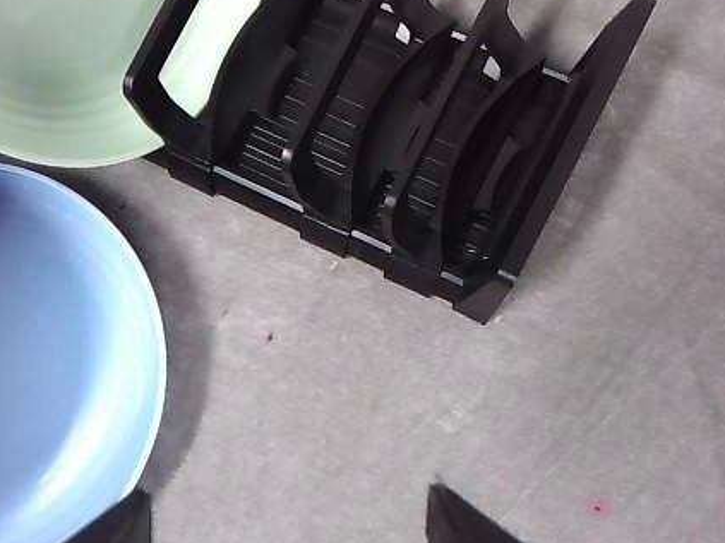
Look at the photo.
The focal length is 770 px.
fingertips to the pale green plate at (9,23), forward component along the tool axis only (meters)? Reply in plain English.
Ignoring sideways offset, the pale green plate at (9,23) is ahead of the fingertips along the tool axis by 0.234 meters.
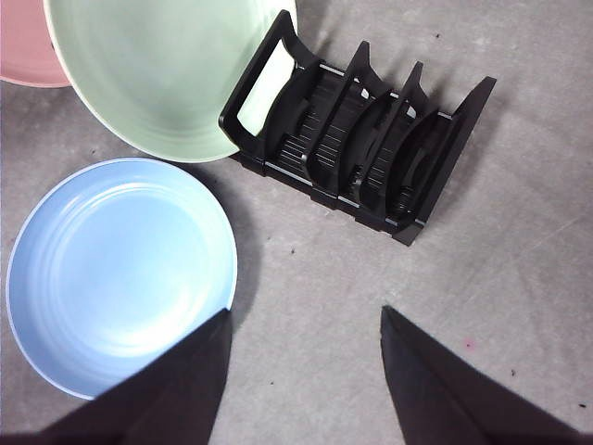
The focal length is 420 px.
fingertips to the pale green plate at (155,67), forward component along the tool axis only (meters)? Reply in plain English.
Ignoring sideways offset, the pale green plate at (155,67) is ahead of the fingertips along the tool axis by 0.239 meters.
